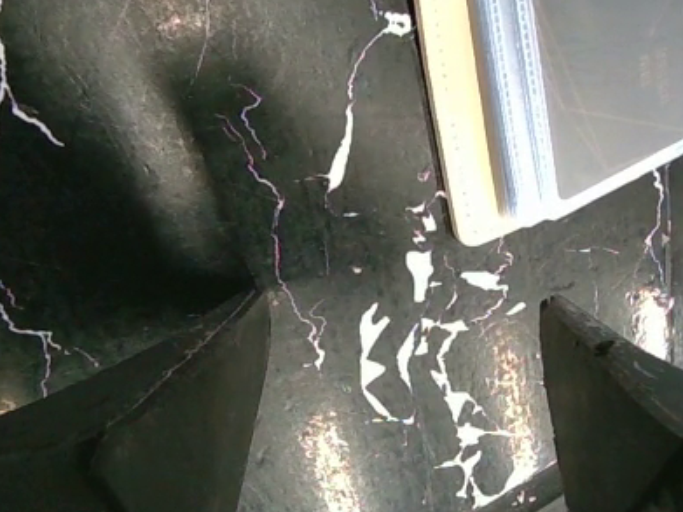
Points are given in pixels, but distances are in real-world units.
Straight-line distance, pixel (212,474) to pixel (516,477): 13.0 centimetres.
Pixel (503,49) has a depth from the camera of 14.3 centimetres.
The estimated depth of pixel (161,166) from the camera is 13.6 centimetres.
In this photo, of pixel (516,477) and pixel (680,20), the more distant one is pixel (516,477).
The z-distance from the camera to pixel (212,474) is 11.3 centimetres.
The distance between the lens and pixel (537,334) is 19.4 centimetres.
